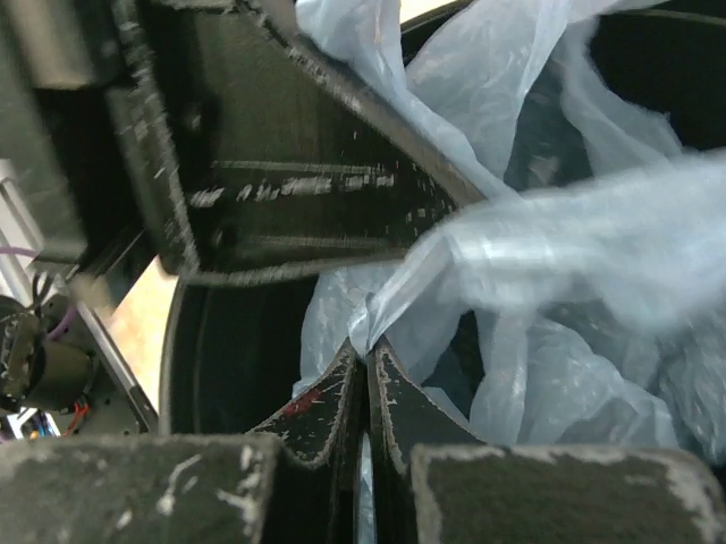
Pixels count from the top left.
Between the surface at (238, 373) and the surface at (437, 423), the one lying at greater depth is the surface at (238, 373).
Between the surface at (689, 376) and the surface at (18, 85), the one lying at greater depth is the surface at (689, 376).
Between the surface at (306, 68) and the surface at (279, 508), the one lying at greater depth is the surface at (306, 68).
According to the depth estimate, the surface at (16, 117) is 3 inches from the camera.
